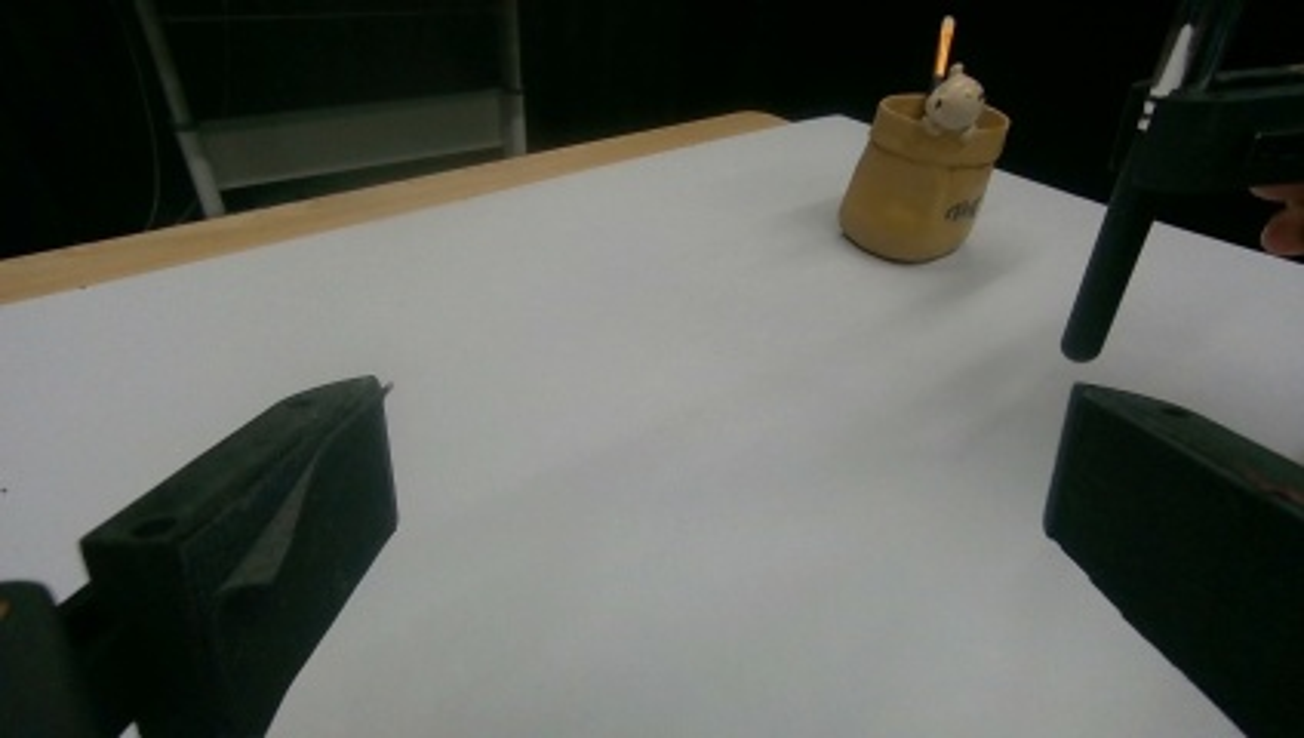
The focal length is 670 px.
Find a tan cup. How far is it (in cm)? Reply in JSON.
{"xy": [918, 189], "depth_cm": 36.7}
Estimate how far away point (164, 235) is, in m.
0.40
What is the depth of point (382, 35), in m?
1.56
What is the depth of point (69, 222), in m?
1.36
